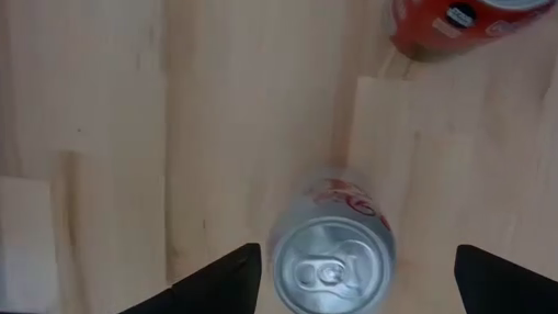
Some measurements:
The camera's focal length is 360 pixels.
**Question:** Sideways, where's the silver Diet Coke can at (334, 260) compared to the fingertips (mm)?
**Answer:** Close to 8 millimetres left.

